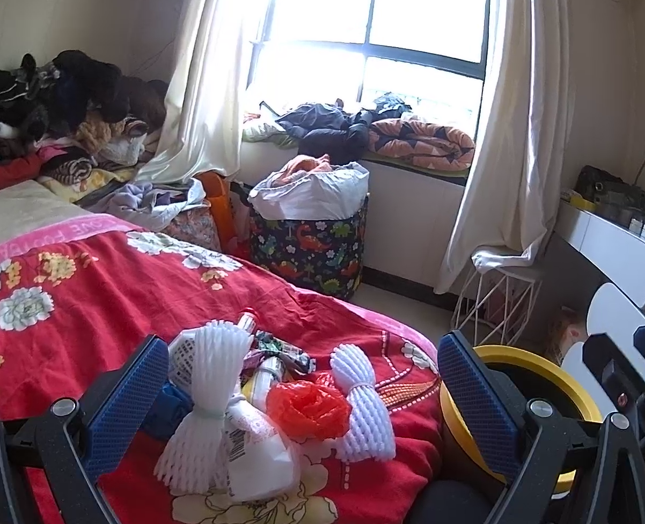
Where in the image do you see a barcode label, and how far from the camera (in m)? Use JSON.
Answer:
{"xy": [237, 445], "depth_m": 0.210}

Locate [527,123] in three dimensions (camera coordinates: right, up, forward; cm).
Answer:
(86.3, 55.7, 109.0)

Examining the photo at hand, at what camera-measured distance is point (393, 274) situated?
67.68 inches

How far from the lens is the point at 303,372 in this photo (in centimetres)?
35.4

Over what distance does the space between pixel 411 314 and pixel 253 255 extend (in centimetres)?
81.5

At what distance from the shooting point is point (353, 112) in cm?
164.9

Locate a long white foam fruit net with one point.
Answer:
(200, 418)

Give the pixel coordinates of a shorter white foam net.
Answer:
[361, 410]

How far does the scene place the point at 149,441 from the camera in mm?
220

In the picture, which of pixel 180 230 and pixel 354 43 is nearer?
pixel 180 230

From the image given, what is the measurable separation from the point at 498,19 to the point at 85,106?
204.5 centimetres

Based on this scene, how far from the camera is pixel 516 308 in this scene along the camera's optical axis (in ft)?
3.93

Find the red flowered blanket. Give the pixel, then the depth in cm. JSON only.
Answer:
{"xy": [48, 338], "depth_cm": 29.6}

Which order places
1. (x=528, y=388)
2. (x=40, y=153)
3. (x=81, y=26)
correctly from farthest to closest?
(x=81, y=26) > (x=40, y=153) > (x=528, y=388)

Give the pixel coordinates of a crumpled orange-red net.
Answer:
[308, 407]

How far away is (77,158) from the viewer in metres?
1.24

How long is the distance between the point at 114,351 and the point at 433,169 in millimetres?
1509

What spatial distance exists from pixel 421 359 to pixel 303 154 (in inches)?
55.59

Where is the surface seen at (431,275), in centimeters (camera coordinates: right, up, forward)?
(56.2, -7.1, 164.8)

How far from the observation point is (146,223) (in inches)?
48.75

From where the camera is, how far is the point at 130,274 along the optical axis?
1.583 feet

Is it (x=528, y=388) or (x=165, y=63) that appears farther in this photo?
(x=165, y=63)
